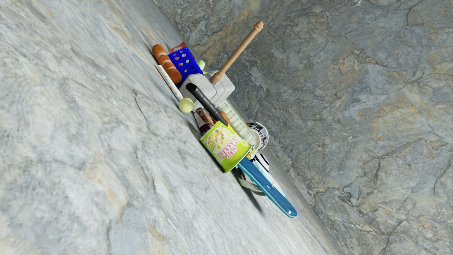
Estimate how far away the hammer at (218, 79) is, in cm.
94.5
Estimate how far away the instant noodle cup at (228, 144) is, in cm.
82.2
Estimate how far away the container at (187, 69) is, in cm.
107.8
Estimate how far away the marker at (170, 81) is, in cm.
94.0
